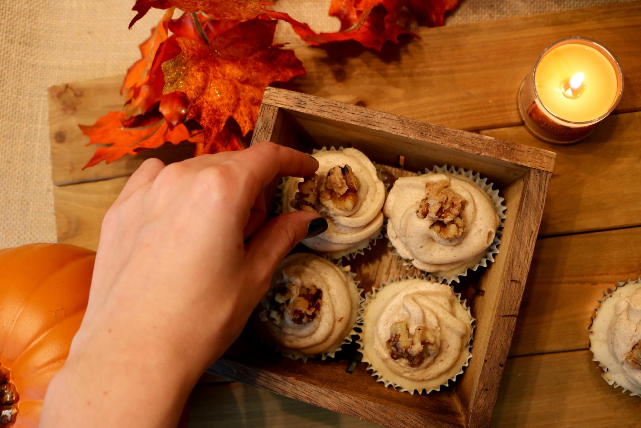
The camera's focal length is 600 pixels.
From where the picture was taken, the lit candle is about 37cm away.
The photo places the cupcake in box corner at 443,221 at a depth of 33cm.
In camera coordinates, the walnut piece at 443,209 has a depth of 33cm.
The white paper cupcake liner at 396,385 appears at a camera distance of 35cm.
